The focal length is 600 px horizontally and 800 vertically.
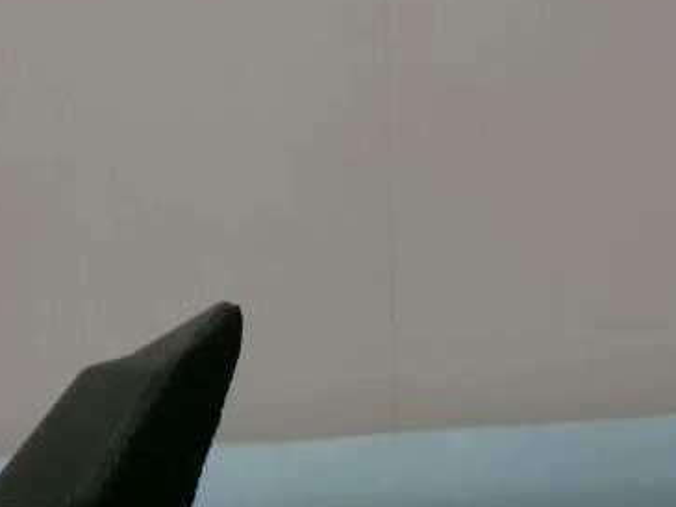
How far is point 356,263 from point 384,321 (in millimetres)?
58

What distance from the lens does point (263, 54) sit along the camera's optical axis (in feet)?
2.13

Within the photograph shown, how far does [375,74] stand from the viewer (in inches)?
25.44

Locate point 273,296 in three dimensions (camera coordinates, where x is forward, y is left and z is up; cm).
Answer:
(67.5, 6.8, -3.7)

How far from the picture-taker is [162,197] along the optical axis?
66.8 cm

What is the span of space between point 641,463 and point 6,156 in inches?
27.59

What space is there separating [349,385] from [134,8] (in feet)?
1.19

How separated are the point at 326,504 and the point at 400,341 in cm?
16.5

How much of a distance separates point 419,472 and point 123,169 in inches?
15.15

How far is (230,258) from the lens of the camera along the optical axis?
67.3cm

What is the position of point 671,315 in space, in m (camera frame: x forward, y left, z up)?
(0.637, -0.380, -0.051)

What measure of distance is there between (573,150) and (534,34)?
0.10m

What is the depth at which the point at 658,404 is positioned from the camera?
64.5 cm

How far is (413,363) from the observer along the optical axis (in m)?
0.68

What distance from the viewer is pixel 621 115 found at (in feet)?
2.07

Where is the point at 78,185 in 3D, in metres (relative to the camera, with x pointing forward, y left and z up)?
(0.670, 0.263, 0.049)

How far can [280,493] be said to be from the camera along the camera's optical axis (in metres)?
0.59

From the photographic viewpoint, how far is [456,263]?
0.66m
